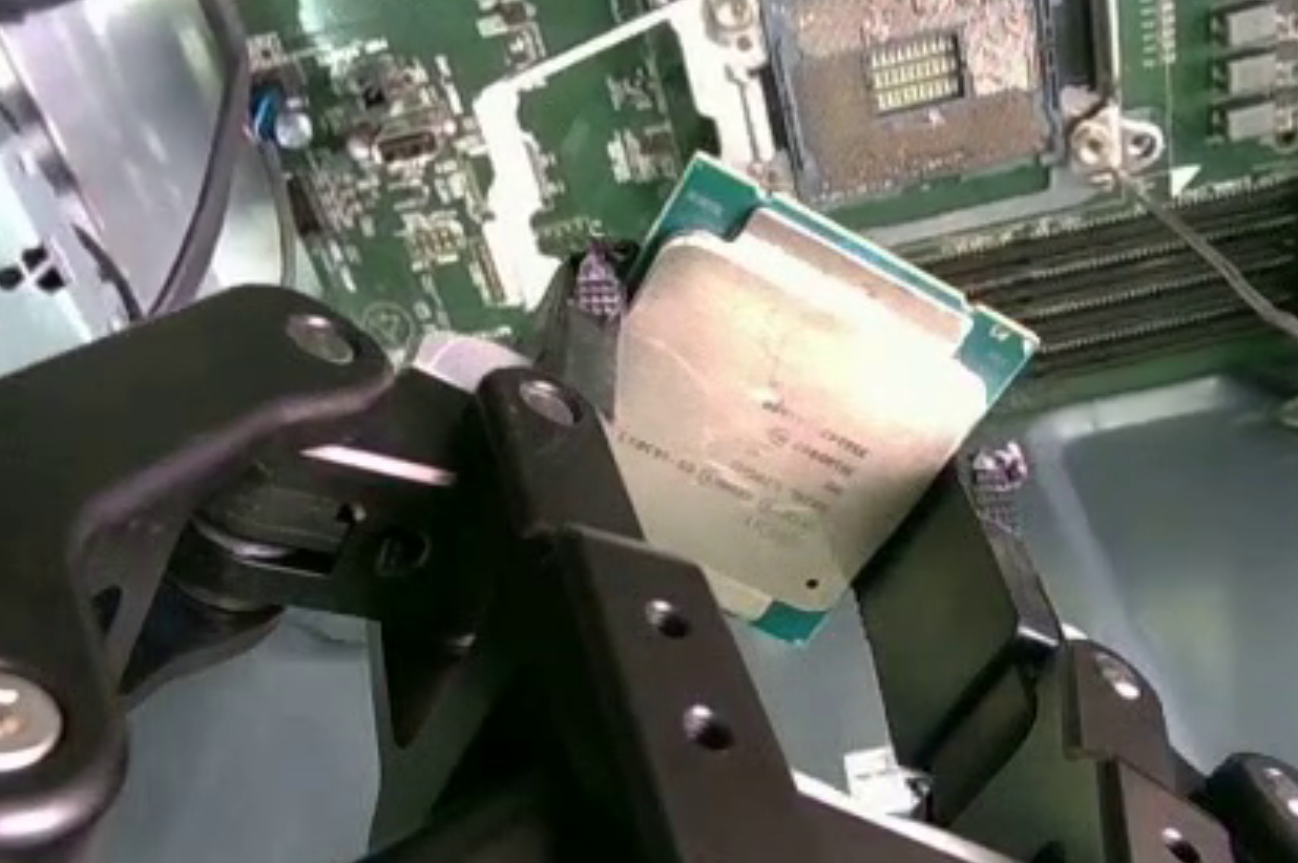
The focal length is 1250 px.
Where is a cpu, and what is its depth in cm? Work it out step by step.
Location: (795, 407)
Edges: (619, 325), (922, 493)
Span in the image = √((922 − 619)² + (493 − 325)²) = 346 px
True span ≈ 4.3 cm
Depth = focal length × true span ÷ span in the image = 1250 × 4.3 ÷ 346 = 15.5 cm
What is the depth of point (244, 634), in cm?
10.4
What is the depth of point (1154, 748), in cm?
11.5
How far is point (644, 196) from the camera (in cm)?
28.3
